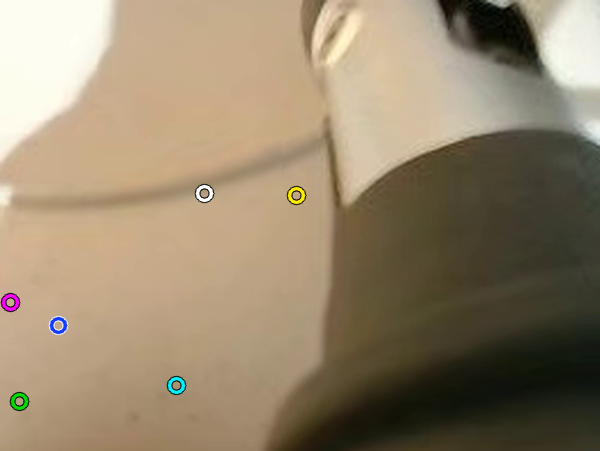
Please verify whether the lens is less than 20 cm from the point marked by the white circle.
yes
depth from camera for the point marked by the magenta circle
8.2 cm
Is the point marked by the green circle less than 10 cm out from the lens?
yes
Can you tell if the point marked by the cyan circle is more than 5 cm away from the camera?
yes
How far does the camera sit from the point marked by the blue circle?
8.2 cm
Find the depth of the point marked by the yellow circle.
9.0 cm
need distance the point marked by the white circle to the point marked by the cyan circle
2.4 cm
